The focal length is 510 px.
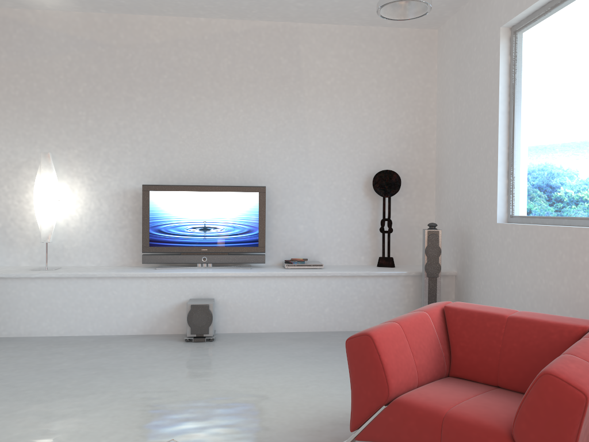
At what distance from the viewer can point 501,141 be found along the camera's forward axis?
4.72 m

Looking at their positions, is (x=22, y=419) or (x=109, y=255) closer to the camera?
(x=22, y=419)

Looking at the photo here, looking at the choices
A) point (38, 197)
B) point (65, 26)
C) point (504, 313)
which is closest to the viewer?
point (504, 313)

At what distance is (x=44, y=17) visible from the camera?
5674 millimetres

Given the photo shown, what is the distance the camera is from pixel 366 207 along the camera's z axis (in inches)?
241

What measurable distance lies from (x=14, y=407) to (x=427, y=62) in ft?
17.9

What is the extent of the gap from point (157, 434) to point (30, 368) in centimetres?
181

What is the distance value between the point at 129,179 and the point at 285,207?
1.81 m

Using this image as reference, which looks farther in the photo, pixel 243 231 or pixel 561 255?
pixel 243 231

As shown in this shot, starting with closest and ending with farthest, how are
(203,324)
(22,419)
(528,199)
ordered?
(22,419)
(528,199)
(203,324)

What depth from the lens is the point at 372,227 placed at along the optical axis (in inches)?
242

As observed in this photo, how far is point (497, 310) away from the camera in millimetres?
2940

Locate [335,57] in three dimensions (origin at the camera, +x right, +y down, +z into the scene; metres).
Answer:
(0.49, -1.93, 6.04)

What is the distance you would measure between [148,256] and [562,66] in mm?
4352

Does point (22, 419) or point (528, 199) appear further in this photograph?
point (528, 199)

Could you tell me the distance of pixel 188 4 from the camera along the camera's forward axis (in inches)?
216

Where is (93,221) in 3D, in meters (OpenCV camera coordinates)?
(-2.28, 0.01, 5.78)

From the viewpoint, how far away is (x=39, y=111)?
569cm

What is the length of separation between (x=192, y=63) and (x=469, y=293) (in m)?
3.98

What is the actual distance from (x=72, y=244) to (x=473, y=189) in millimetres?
4404

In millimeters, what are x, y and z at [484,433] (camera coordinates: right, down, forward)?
(807, 903, 2166)

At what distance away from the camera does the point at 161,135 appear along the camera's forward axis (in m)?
5.84

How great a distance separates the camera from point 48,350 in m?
4.66
